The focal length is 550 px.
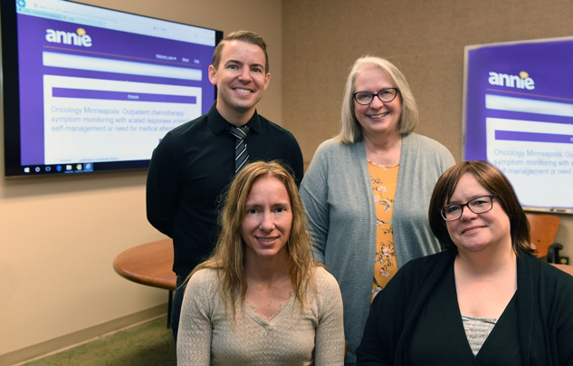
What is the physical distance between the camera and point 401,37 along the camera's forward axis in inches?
169

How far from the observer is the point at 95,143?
3.48m

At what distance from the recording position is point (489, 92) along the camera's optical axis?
3.89 meters

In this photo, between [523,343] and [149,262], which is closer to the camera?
[523,343]

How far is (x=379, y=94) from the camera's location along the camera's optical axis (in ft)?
6.13

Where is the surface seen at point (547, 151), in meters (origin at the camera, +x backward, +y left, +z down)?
(-3.66, -1.75, -0.21)

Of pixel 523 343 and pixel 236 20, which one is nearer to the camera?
pixel 523 343

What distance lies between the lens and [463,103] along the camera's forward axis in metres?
4.01

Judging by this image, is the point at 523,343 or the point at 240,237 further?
the point at 240,237

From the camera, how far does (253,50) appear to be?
6.53 feet

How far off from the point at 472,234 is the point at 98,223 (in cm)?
281

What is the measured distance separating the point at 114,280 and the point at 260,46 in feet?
7.91

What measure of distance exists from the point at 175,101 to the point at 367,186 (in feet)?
8.00

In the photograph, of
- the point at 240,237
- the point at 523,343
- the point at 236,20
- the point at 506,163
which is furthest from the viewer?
the point at 236,20

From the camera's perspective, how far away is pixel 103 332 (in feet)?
12.4

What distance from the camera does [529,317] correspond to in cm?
140

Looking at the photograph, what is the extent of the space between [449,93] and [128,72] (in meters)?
2.33

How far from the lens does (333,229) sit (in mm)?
1896

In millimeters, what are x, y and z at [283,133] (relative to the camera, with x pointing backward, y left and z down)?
(-2238, 11, -202)

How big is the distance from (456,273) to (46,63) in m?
2.65

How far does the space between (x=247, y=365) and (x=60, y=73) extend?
238 cm

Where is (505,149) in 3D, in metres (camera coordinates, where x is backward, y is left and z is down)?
(-3.84, -1.54, -0.23)

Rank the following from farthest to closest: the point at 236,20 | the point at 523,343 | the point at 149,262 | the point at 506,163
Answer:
1. the point at 236,20
2. the point at 506,163
3. the point at 149,262
4. the point at 523,343
